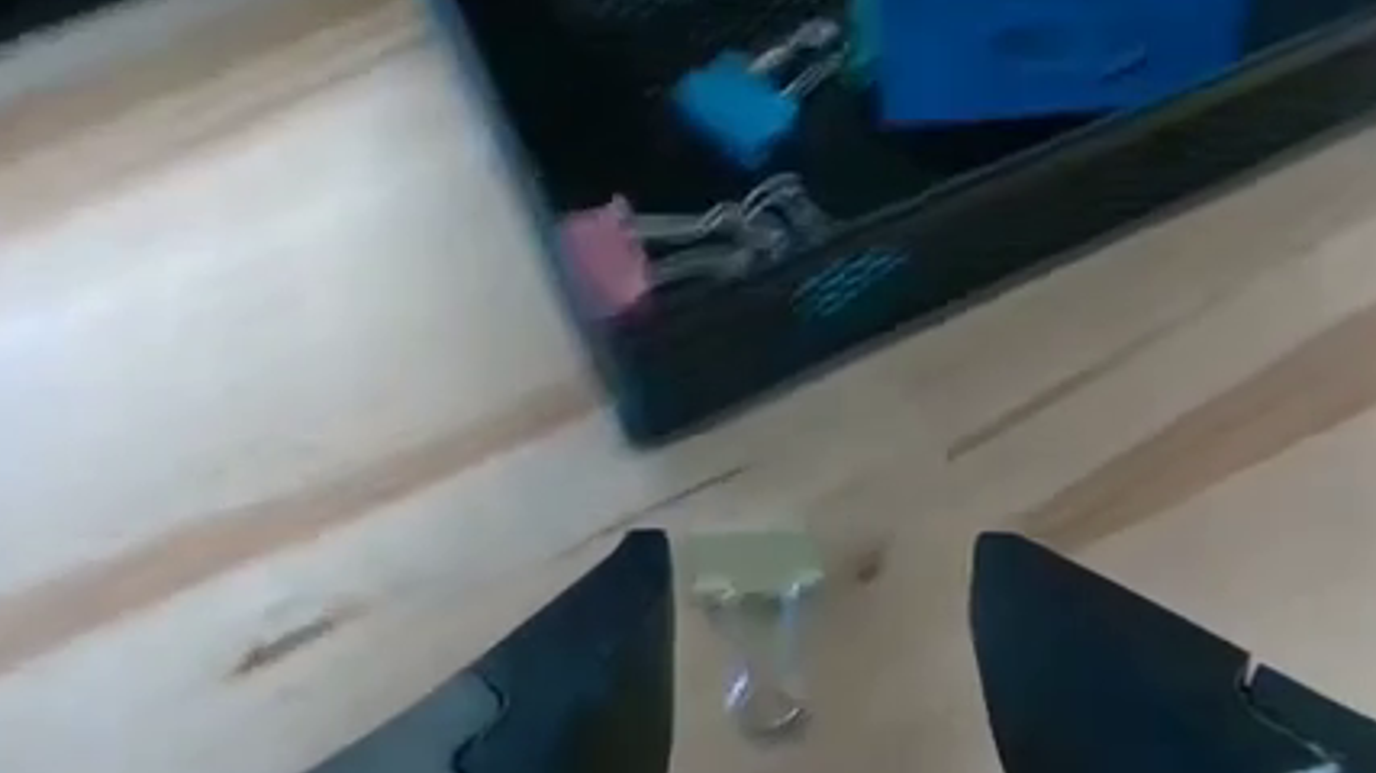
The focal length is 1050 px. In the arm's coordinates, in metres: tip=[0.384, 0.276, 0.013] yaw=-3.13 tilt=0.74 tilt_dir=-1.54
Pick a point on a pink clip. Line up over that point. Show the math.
Pink clip: pixel (629, 252)
Where the gripper would land: (832, 627)
Error right in the picture ≈ -0.026 m
Error up in the picture ≈ 0.049 m
Picture right, in the arm's axes = (cos(yaw), sin(yaw)) = (cos(-3.13), sin(-3.13)) = (-1.000, -0.012)
Picture up, in the arm's axes = (-sin(yaw), cos(yaw)) = (0.012, -1.000)
Move = error right × picture right + error up × picture up = -0.026 × (-1.000, -0.012) + 0.049 × (0.012, -1.000) = (0.027, -0.049) m
Target = tip + move = (0.384, 0.276) + (0.027, -0.049) = (0.411, 0.227) m
Distance to move = √(0.027² + (-0.049)²) = 0.056 m
Lined up to begin with (within 0.02 m)? 0.056 ≥ 0.02, so no
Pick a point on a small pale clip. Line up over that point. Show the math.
Small pale clip: pixel (758, 620)
Where the gripper would land: (832, 627)
Error right in the picture ≈ -0.009 m
Error up in the picture ≈ 0.000 m
Picture right, in the arm's axes = (cos(yaw), sin(yaw)) = (cos(-3.13), sin(-3.13)) = (-1.000, -0.012)
Picture up, in the arm's axes = (-sin(yaw), cos(yaw)) = (0.012, -1.000)
Move = error right × picture right + error up × picture up = -0.009 × (-1.000, -0.012) + 0.000 × (0.012, -1.000) = (0.009, 0.000) m
Target = tip + move = (0.384, 0.276) + (0.009, 0.000) = (0.393, 0.276) m
Distance to move = √(0.009² + 0.000²) = 0.009 m
Lined up to begin with (within 0.02 m)? 0.009 < 0.02, so yes
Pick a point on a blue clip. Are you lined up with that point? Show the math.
Blue clip: pixel (749, 104)
Where the gripper would land: (832, 627)
Error right in the picture ≈ -0.010 m
Error up in the picture ≈ 0.073 m
Picture right, in the arm's axes = (cos(yaw), sin(yaw)) = (cos(-3.13), sin(-3.13)) = (-1.000, -0.012)
Picture up, in the arm's axes = (-sin(yaw), cos(yaw)) = (0.012, -1.000)
Move = error right × picture right + error up × picture up = -0.010 × (-1.000, -0.012) + 0.073 × (0.012, -1.000) = (0.011, -0.073) m
Target = tip + move = (0.384, 0.276) + (0.011, -0.073) = (0.395, 0.203) m
Distance to move = √(0.011² + (-0.073)²) = 0.074 m
Lined up (within 0.02 m)? 0.074 ≥ 0.02, so no
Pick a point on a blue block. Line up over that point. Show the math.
Blue block: pixel (1048, 37)
Where the gripper would land: (832, 627)
Error right in the picture ≈ 0.031 m
Error up in the picture ≈ 0.078 m
Picture right, in the arm's axes = (cos(yaw), sin(yaw)) = (cos(-3.13), sin(-3.13)) = (-1.000, -0.012)
Picture up, in the arm's axes = (-sin(yaw), cos(yaw)) = (0.012, -1.000)
Move = error right × picture right + error up × picture up = 0.031 × (-1.000, -0.012) + 0.078 × (0.012, -1.000) = (-0.030, -0.078) m
Target = tip + move = (0.384, 0.276) + (-0.030, -0.078) = (0.354, 0.198) m
Distance to move = √((-0.030)² + (-0.078)²) = 0.084 m
Lined up to begin with (within 0.02 m)? 0.084 ≥ 0.02, so no
